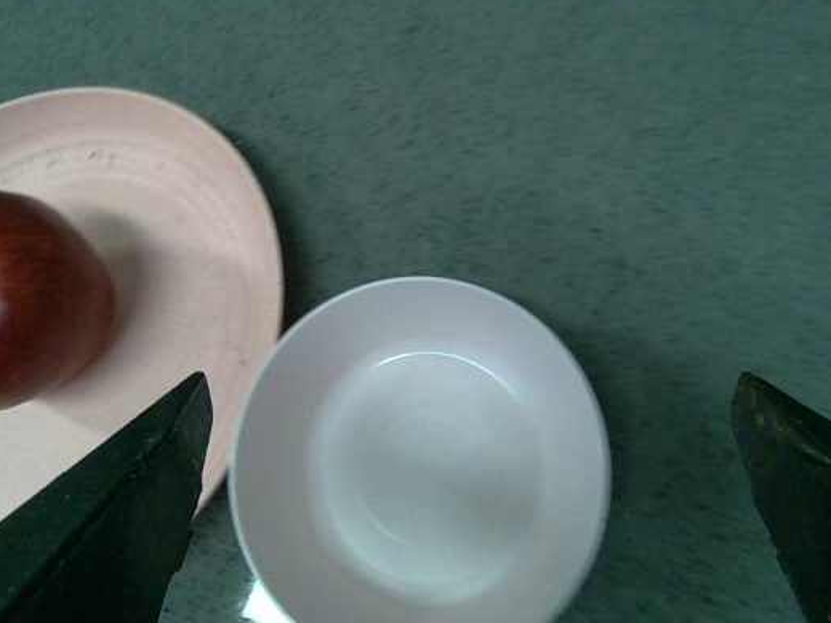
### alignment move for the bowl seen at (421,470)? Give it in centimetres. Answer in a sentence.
Slide 0.2 cm left and 12.4 cm down.

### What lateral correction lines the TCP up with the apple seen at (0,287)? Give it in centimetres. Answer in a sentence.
I'd say 14.3 cm left.

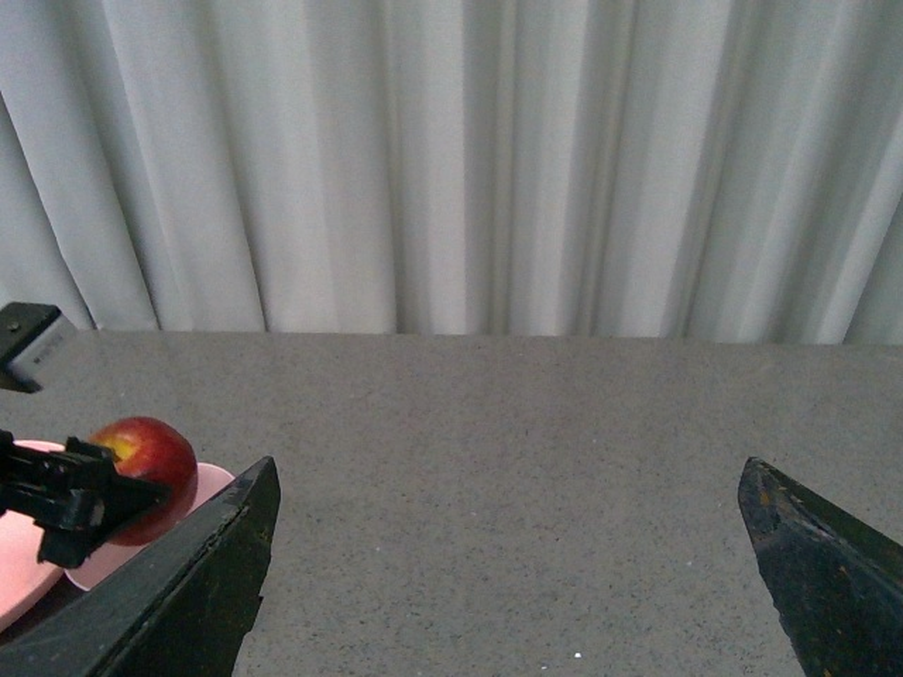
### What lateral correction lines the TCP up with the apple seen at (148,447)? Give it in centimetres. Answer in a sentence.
I'd say 20.7 cm left.

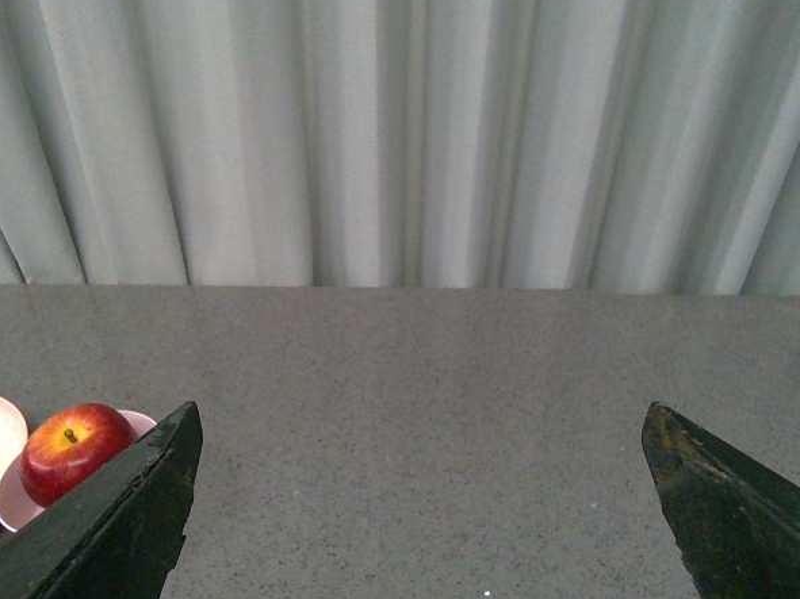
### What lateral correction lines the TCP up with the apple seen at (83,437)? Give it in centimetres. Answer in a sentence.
I'd say 20.9 cm left.

